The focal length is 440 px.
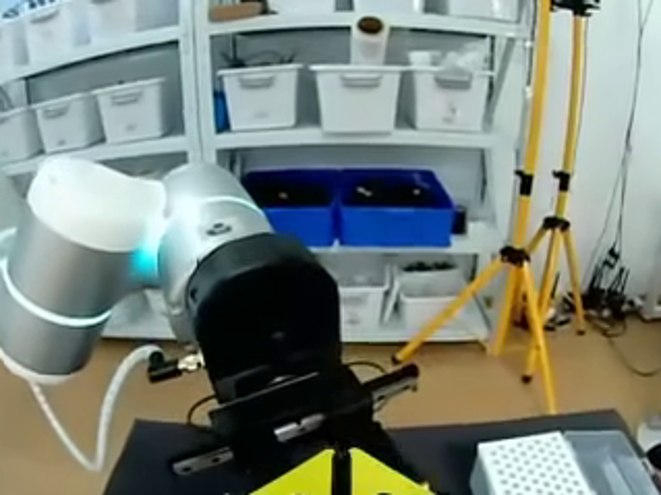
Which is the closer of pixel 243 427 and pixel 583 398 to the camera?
pixel 243 427

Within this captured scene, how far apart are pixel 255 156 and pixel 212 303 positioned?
6.513ft

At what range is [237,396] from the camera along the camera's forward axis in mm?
196

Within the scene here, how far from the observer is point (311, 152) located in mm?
2069

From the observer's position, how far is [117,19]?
1341mm

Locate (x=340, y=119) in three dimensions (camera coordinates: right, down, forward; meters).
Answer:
(0.032, -0.431, 1.422)

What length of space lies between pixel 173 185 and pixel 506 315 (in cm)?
162.0

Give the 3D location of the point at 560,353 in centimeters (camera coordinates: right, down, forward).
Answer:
(108.7, 47.8, 181.9)

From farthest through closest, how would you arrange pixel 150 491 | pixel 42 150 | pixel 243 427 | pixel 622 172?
pixel 622 172 → pixel 42 150 → pixel 150 491 → pixel 243 427

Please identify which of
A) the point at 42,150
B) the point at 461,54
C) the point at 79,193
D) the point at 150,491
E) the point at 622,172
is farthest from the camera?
the point at 622,172

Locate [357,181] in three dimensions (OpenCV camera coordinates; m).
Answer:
(0.119, -0.299, 1.948)

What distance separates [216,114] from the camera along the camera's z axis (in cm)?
154.7

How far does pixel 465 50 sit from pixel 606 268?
1.60 m

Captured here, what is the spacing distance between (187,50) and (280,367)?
4.870ft

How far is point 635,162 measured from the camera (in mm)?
1940

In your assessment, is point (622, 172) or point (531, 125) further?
point (622, 172)

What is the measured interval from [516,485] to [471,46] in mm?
1253

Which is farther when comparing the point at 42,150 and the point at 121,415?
the point at 42,150

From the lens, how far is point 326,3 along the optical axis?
1.38m

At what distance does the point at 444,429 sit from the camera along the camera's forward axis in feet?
1.65

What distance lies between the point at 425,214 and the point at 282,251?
4.549 feet

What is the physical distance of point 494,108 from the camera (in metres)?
1.83

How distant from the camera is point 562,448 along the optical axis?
0.38 metres
